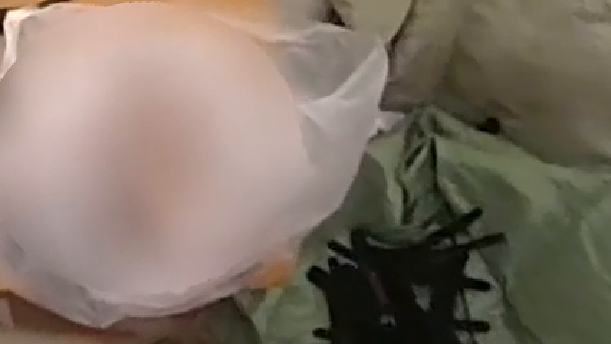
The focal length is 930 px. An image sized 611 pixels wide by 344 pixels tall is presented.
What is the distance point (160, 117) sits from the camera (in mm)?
596

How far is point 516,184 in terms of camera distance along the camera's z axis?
0.897 metres

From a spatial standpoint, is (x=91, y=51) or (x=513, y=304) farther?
(x=513, y=304)

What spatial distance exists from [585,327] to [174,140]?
458mm

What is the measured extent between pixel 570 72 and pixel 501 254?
185 millimetres

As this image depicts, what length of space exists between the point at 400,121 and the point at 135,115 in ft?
1.566

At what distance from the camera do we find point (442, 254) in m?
0.947

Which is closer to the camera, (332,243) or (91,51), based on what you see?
(91,51)

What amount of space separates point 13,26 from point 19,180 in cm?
9.9

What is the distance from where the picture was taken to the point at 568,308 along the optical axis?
0.888 meters

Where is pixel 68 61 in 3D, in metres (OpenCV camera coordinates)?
(-0.151, -0.071, 0.578)

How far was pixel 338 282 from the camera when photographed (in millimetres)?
968

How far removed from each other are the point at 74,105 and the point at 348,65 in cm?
20.0

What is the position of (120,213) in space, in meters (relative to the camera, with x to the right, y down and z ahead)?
(-0.119, 0.027, 0.588)

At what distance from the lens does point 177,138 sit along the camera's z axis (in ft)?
1.990

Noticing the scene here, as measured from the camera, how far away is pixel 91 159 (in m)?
0.575

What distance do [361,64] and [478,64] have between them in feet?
1.099

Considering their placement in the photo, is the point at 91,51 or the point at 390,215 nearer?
the point at 91,51

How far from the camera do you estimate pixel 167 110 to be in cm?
59.9

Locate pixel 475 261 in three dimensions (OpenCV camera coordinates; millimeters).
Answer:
(160, 85, 934)

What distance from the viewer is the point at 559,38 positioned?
0.926 m
